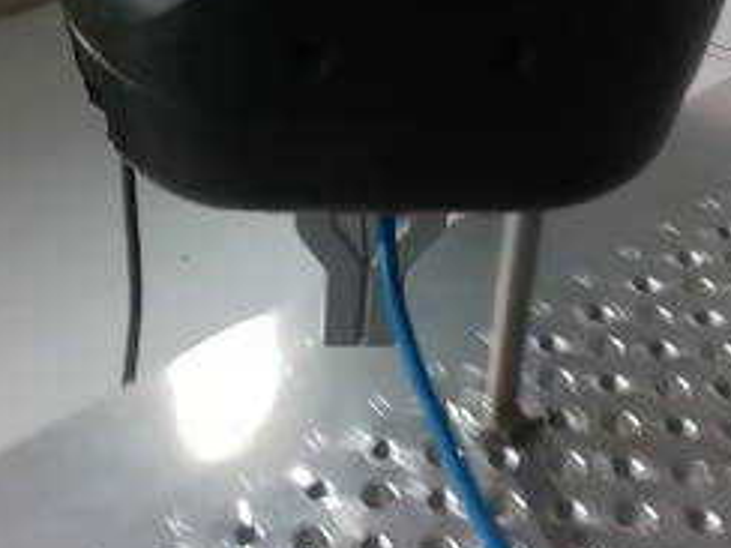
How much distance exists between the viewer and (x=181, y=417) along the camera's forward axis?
0.761 ft

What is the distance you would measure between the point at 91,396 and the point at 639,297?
3.412ft

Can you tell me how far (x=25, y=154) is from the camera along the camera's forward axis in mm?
1708

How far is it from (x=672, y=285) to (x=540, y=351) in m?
0.050

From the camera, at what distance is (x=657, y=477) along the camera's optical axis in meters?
0.216

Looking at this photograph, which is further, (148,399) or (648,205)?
(648,205)

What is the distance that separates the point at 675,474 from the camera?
0.219 metres

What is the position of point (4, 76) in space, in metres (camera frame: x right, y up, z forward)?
(-0.806, 0.443, 1.987)

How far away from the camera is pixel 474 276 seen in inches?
10.94

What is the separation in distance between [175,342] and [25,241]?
39.1 cm

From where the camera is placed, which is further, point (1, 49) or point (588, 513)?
point (1, 49)

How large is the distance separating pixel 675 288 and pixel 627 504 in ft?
0.273

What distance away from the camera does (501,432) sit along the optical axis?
0.225m

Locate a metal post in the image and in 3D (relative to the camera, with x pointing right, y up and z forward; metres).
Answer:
(510,312), at (0.032, -0.009, 0.208)

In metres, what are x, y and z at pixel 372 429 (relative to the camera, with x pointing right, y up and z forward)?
(0.002, -0.039, 0.228)

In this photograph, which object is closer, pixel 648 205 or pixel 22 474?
pixel 22 474

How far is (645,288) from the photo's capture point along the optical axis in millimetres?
275

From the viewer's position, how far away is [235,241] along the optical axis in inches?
57.79
